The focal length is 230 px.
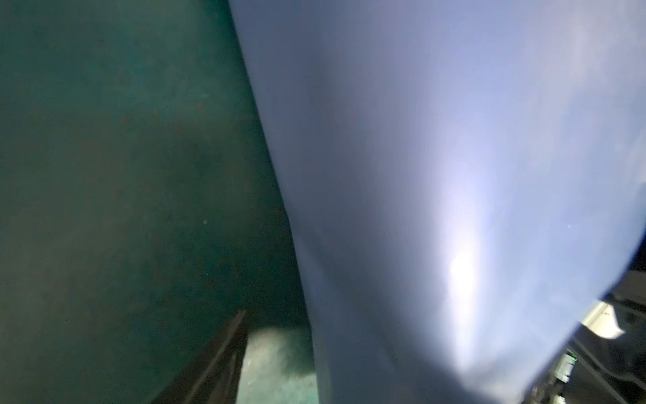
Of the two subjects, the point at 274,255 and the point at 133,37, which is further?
the point at 274,255

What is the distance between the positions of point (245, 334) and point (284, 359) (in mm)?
32

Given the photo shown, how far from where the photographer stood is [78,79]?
0.217 feet

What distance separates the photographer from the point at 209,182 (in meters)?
0.086

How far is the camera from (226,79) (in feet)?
0.277

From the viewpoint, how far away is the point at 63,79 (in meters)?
0.065

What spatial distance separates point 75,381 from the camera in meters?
0.073

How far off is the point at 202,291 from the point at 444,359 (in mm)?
101

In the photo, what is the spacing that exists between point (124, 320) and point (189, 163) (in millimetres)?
55

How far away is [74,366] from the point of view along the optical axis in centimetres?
7.3

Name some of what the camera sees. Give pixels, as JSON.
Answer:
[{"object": "paper", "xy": [436, 157]}]

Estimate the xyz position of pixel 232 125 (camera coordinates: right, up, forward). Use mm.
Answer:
(-34, 25, 87)

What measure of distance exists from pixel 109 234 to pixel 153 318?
0.032 m

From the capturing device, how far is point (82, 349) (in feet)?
0.240

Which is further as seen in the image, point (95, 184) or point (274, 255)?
point (274, 255)

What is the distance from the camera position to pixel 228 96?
85mm

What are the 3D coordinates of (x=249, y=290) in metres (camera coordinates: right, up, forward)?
(-0.031, -0.038, 0.098)
